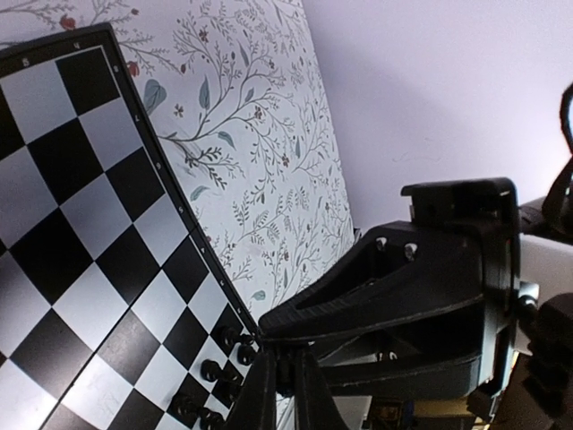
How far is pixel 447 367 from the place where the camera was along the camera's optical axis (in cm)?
9.0

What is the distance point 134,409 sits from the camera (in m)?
0.13

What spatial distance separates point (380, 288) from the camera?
3.72 inches

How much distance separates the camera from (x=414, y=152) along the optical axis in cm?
60.4

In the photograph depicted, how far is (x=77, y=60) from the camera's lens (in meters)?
0.12

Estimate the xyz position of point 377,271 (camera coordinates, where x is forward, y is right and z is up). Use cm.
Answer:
(13.3, 4.3, -2.8)

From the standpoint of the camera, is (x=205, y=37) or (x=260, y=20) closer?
(x=205, y=37)

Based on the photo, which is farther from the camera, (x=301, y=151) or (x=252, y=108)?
(x=301, y=151)

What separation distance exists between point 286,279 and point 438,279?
0.27m

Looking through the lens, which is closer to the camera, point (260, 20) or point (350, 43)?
point (260, 20)

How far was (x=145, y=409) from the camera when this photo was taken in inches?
5.32

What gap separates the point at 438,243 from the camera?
9.8cm

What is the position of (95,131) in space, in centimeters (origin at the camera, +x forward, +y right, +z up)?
(13.0, -9.5, 4.0)

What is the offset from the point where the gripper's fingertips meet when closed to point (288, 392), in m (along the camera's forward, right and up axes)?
(0.002, 0.001, -0.013)

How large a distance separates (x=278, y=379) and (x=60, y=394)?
102 millimetres

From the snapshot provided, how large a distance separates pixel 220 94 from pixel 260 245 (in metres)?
0.15

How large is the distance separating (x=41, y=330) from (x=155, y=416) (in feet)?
0.28

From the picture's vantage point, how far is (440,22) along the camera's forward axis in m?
0.47

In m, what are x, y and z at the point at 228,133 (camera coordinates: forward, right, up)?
(0.268, -0.050, 0.070)

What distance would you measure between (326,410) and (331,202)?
1.603 feet

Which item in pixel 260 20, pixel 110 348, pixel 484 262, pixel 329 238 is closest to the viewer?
pixel 484 262

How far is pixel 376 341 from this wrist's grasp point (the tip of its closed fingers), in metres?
0.06

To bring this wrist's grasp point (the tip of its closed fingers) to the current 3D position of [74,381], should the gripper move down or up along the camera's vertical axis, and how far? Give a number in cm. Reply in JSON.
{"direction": "down", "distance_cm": 2.7}

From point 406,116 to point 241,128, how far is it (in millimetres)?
428

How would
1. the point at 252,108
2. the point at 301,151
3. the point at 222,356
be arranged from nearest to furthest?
1. the point at 222,356
2. the point at 252,108
3. the point at 301,151

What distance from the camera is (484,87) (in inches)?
19.18

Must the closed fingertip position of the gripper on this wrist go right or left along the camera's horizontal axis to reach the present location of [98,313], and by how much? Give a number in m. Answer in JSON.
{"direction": "left", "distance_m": 0.090}
